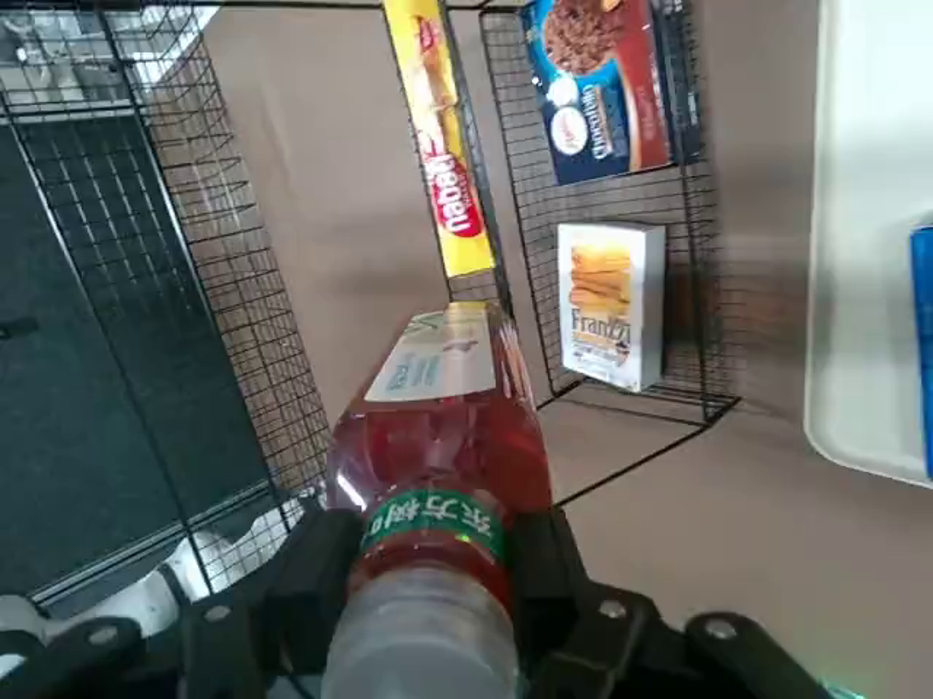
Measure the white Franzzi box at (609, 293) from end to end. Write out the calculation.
True size ~ 16.1 cm
Endpoints: (607, 382), (612, 222)
Apparent size = sqrt((612 - 607)**2 + (382 - 222)**2) = 160 px
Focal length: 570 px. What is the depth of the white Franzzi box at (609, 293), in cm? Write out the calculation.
Distance from the camera = focal length * true size / apparent size = 570 * 16.1 / 160 = 57.4 cm
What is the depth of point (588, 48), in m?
0.451
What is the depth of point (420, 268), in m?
0.835
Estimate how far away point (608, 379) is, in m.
0.572
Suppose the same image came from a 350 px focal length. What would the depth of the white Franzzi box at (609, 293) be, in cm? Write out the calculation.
Distance from the camera = focal length * true size / apparent size = 350 * 16.1 / 160 = 35.2 cm
